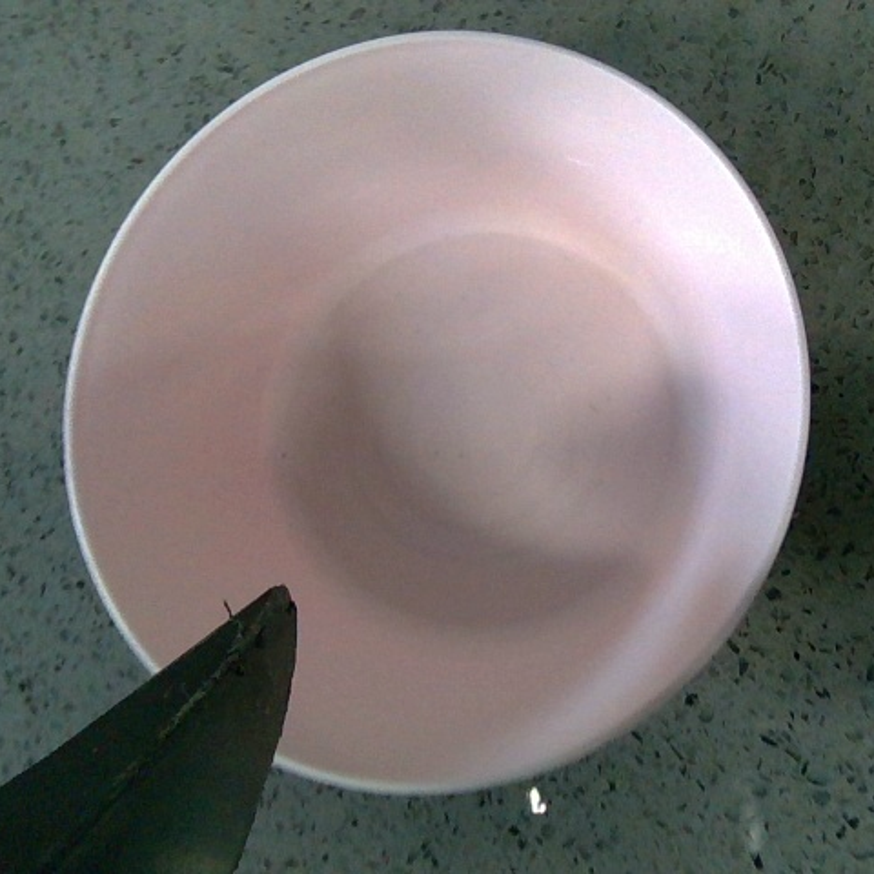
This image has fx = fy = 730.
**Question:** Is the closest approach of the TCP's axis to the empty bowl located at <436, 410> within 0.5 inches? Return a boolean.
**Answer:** false

